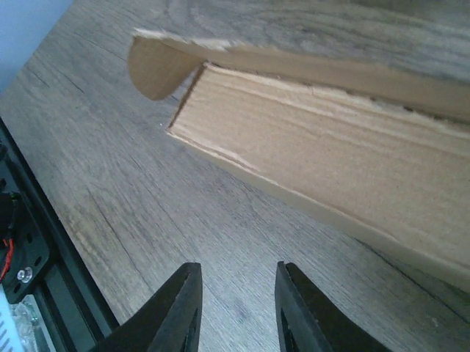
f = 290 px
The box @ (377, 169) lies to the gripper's right.
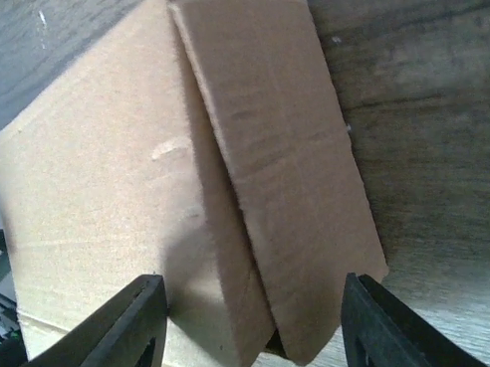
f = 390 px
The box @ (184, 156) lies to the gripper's left.
